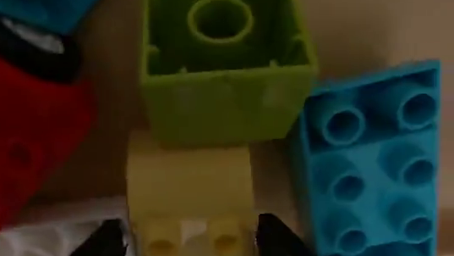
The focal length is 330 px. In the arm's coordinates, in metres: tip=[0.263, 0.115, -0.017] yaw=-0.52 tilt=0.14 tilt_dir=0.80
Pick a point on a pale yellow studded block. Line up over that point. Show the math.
Pale yellow studded block: at (195, 247)
Where the gripper would land: (192, 234)
Gap right in the picture: about 0.000 m
Gap up in the picture: about 0.001 m
Picture right, in the arm's axes = (cos(yaw), sin(yaw)) = (cos(-0.52), sin(-0.52)) = (0.868, -0.497)
Picture up, in the arm's axes = (-sin(yaw), cos(yaw)) = (0.497, 0.868)
Move = gap right * picture right + gap up * picture up = 0.000 * (0.868, -0.497) + 0.001 * (0.497, 0.868) = (0.000, 0.001) m
Target = tip + move = (0.263, 0.115) + (0.000, 0.001) = (0.263, 0.116) m
Length of the move = sqrt(0.000^2 + 0.001^2) = 0.001 m
Already lined up (within 0.02 m)? 0.001 < 0.02, so yes
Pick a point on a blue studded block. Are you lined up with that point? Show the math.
Blue studded block: at (376, 183)
Where the gripper would land: (192, 234)
Gap right in the picture: about 0.045 m
Gap up in the picture: about 0.020 m
Picture right, in the arm's axes = (cos(yaw), sin(yaw)) = (cos(-0.52), sin(-0.52)) = (0.868, -0.497)
Picture up, in the arm's axes = (-sin(yaw), cos(yaw)) = (0.497, 0.868)
Move = gap right * picture right + gap up * picture up = 0.045 * (0.868, -0.497) + 0.020 * (0.497, 0.868) = (0.049, -0.005) m
Target = tip + move = (0.263, 0.115) + (0.049, -0.005) = (0.312, 0.110) m
Length of the move = sqrt(0.049^2 + (-0.005)^2) = 0.049 m
Lined up (within 0.02 m)? 0.049 >= 0.02, so no
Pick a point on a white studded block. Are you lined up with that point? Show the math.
White studded block: at (23, 255)
Where the gripper would land: (192, 234)
Gap right in the picture: about -0.050 m
Gap up in the picture: about -0.007 m
Picture right, in the arm's axes = (cos(yaw), sin(yaw)) = (cos(-0.52), sin(-0.52)) = (0.868, -0.497)
Picture up, in the arm's axes = (-sin(yaw), cos(yaw)) = (0.497, 0.868)
Move = gap right * picture right + gap up * picture up = -0.050 * (0.868, -0.497) + (-0.007) * (0.497, 0.868) = (-0.047, 0.019) m
Target = tip + move = (0.263, 0.115) + (-0.047, 0.019) = (0.216, 0.134) m
Length of the move = sqrt((-0.047)^2 + 0.019^2) = 0.051 m
Lined up (within 0.02 m)? 0.051 >= 0.02, so no
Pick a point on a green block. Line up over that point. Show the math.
Green block: at (226, 97)
Where the gripper would land: (192, 234)
Gap right in the picture: about 0.006 m
Gap up in the picture: about 0.045 m
Picture right, in the arm's axes = (cos(yaw), sin(yaw)) = (cos(-0.52), sin(-0.52)) = (0.868, -0.497)
Picture up, in the arm's axes = (-sin(yaw), cos(yaw)) = (0.497, 0.868)
Move = gap right * picture right + gap up * picture up = 0.006 * (0.868, -0.497) + 0.045 * (0.497, 0.868) = (0.028, 0.036) m
Target = tip + move = (0.263, 0.115) + (0.028, 0.036) = (0.291, 0.151) m
Length of the move = sqrt(0.028^2 + 0.036^2) = 0.046 m
Already lined up (within 0.02 m)? 0.046 >= 0.02, so no
